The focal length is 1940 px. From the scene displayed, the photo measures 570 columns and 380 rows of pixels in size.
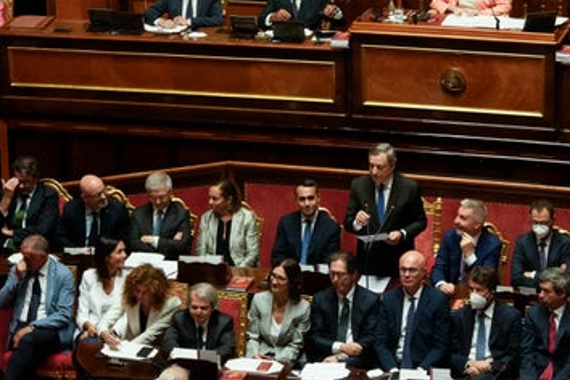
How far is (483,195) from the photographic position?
11093mm

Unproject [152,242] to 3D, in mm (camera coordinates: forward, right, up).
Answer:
(10635, -722, -284)

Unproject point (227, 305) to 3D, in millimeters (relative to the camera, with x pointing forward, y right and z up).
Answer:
(9767, -285, -576)

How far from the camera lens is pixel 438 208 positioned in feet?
36.5

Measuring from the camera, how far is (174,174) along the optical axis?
1147 cm

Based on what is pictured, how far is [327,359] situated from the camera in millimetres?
9356

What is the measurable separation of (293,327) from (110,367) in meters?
0.94

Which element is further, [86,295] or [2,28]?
[2,28]

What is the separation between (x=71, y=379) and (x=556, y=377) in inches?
98.7

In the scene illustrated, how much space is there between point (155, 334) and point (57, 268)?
2.26 feet

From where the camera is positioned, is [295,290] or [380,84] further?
[380,84]

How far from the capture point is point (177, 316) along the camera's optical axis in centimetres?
948

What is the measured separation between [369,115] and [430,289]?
2.23 metres

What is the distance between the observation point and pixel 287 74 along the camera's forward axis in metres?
11.5

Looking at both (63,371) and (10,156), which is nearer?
(63,371)

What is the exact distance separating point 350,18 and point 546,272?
5156mm

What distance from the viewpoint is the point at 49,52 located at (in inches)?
465

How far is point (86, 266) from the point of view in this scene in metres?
10.4

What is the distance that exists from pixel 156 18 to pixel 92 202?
1.80 meters

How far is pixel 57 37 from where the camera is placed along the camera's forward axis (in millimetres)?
11767

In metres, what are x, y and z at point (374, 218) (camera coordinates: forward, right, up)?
(10.66, 0.49, -0.16)
